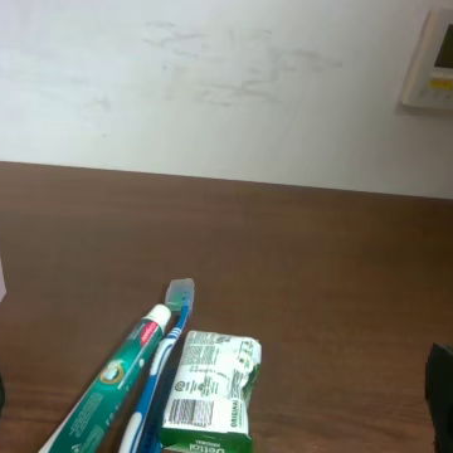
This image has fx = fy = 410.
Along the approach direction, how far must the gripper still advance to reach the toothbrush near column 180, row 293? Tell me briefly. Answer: The toothbrush near column 180, row 293 is 23.3 centimeters ahead.
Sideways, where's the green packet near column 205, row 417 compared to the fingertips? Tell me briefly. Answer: That's 0.4 centimeters to the right.
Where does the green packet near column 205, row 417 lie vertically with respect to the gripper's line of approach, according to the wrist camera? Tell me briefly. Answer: It's 12.9 centimeters down.
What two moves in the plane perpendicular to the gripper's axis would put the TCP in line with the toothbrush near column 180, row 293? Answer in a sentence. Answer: It's 1.7 centimeters to the left and 13.5 centimeters down in the gripper's frame.
